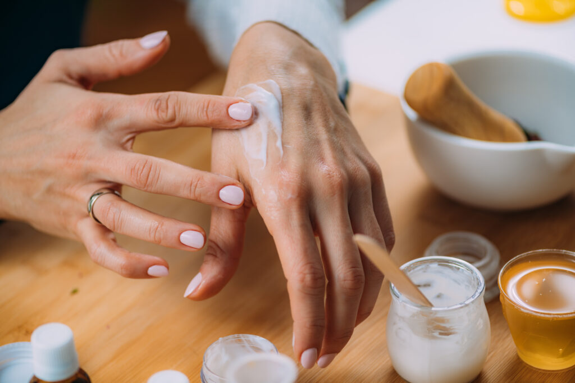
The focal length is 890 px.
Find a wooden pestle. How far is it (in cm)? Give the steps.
Pixel: (456, 106)
Edges: (409, 78), (525, 141)
Span in the image = √((525 - 409)² + (141 - 78)²) = 132 px
Real span ≈ 8.0 cm
Depth = focal length · real span / span in the image = 890 · 8.0 / 132 = 53.9 cm
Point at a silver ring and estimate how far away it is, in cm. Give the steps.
Pixel: (96, 197)
Edges: (88, 213), (109, 188)
Span in the image = √((109 - 88)² + (213 - 188)²) = 33 px
Real span ≈ 1.9 cm
Depth = focal length · real span / span in the image = 890 · 1.9 / 33 = 51.2 cm
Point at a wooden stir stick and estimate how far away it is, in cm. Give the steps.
Pixel: (390, 269)
Edges: (356, 234), (429, 307)
Span in the image = √((429 - 356)² + (307 - 234)²) = 103 px
Real span ≈ 4.8 cm
Depth = focal length · real span / span in the image = 890 · 4.8 / 103 = 41.5 cm
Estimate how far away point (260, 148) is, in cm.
50.2
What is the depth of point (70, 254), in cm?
56.0
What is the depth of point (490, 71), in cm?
59.8
